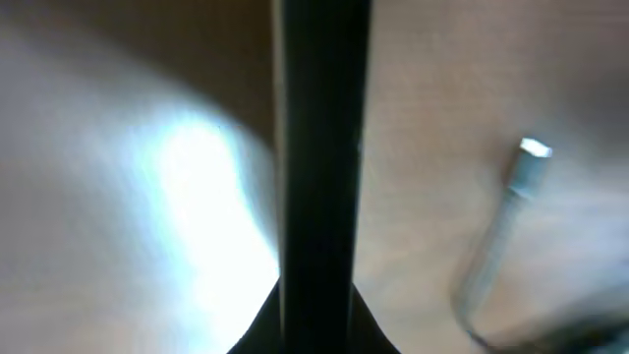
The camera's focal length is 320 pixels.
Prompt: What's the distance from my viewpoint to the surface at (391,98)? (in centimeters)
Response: 12.0

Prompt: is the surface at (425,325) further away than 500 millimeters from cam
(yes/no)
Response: no

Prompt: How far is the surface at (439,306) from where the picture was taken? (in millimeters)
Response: 216

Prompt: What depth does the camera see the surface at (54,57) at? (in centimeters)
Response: 8.5

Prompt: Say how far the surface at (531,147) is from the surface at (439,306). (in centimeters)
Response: 12.1

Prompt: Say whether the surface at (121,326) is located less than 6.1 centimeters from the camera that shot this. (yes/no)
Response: no

